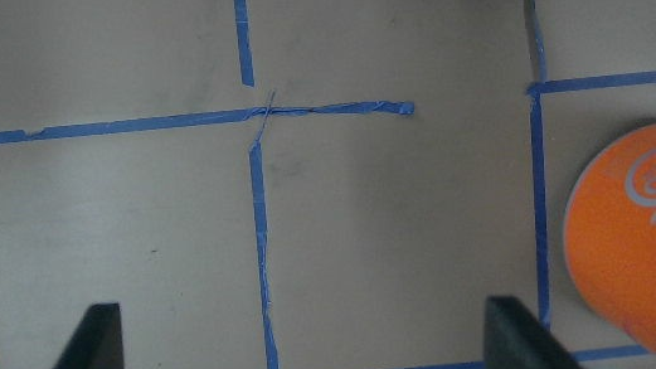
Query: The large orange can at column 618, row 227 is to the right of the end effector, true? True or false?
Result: True.
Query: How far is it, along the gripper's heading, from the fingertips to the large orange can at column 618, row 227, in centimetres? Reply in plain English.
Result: Moving straight along its axis, the tool tip reaches the level of the large orange can at column 618, row 227 after 25.7 cm.
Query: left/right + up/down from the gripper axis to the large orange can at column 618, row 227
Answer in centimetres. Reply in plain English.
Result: In gripper coordinates, pointing the fingers straight at the large orange can at column 618, row 227 calls for a shift of 24.8 cm right and 6.0 cm down.
